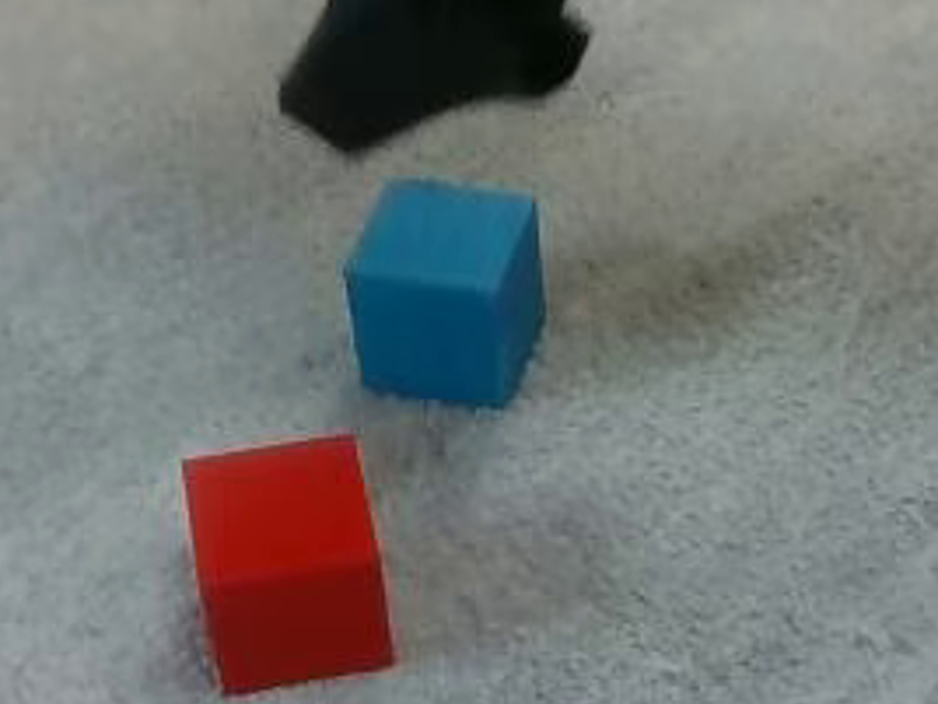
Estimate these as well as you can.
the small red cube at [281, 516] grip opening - 38 millimetres
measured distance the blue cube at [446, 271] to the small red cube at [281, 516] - 84 millimetres
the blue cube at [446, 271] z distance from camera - 519 millimetres
